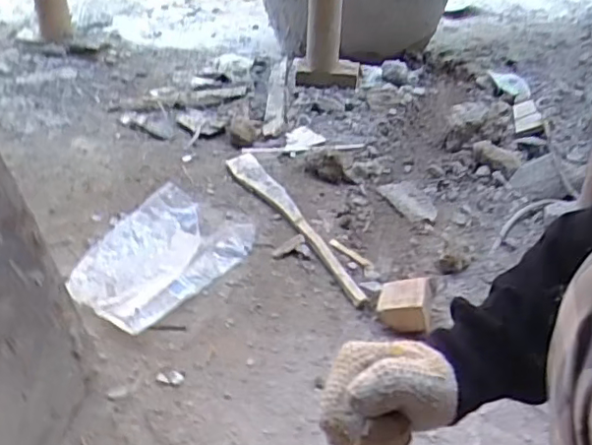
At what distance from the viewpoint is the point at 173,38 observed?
5.558ft

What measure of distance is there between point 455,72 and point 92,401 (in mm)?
1030

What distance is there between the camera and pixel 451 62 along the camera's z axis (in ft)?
4.538

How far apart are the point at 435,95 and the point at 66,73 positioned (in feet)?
2.633

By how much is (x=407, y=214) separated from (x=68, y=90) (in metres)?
0.787

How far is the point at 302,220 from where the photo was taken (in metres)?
0.898

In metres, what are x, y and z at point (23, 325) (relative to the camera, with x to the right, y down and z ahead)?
(-0.255, 0.096, 0.563)

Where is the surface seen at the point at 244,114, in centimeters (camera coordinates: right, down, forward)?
(-10.0, -20.9, 117.0)

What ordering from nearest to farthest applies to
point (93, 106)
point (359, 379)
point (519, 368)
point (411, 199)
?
point (359, 379) < point (519, 368) < point (411, 199) < point (93, 106)

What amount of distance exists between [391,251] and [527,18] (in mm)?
1079

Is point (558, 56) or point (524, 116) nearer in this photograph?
point (524, 116)

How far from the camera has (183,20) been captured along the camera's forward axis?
1.762 meters

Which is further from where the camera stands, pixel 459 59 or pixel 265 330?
pixel 459 59

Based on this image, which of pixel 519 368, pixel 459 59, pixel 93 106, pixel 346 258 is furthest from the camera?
pixel 459 59

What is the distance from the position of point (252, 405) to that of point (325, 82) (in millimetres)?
719

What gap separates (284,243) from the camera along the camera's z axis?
0.876 meters

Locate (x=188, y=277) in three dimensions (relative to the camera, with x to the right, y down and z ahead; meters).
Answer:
(-0.147, 0.074, 0.823)

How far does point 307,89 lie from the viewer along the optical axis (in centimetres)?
120.2

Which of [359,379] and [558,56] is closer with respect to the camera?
[359,379]

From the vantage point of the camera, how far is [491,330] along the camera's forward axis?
1.306 ft

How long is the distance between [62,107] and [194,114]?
27.7 cm

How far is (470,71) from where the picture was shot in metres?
1.324

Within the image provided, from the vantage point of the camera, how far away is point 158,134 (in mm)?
1135
